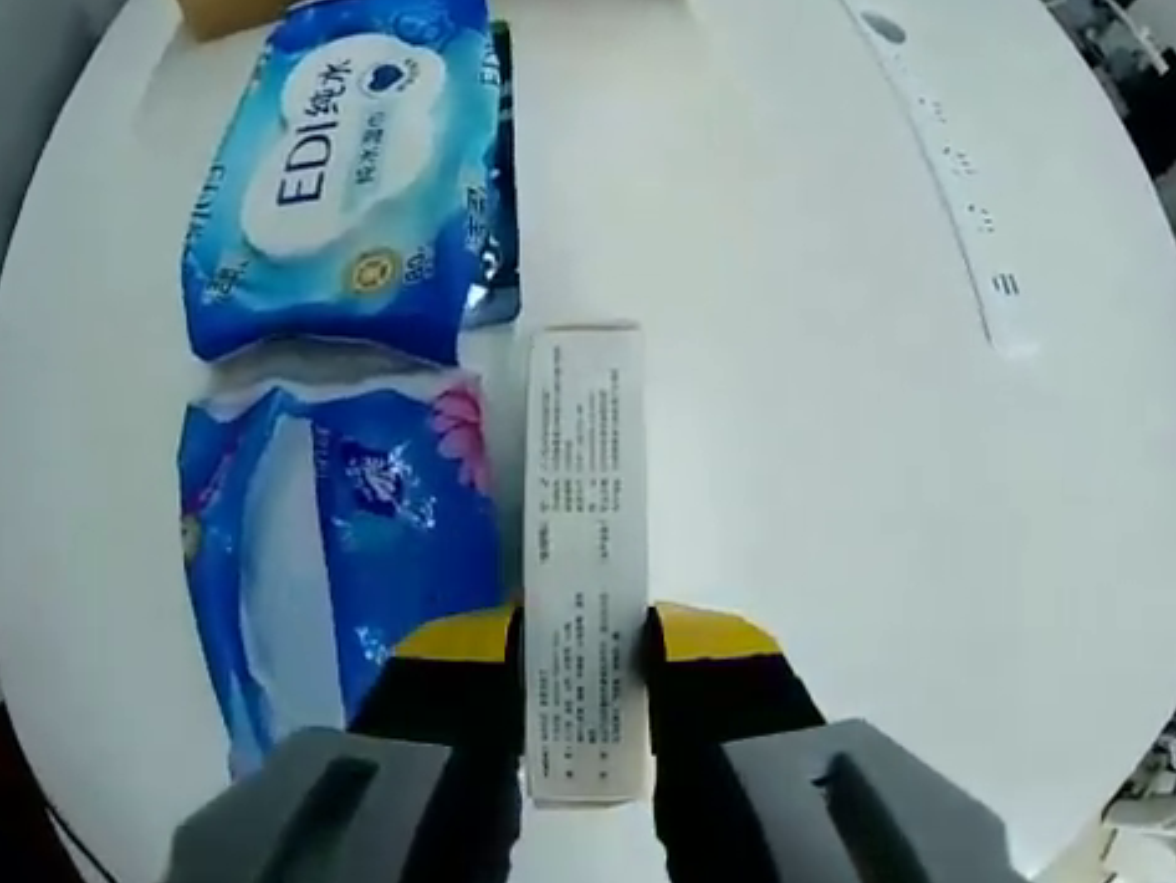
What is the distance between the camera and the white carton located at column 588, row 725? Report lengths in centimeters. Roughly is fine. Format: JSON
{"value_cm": 9}
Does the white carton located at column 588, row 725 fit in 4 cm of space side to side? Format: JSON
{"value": true}
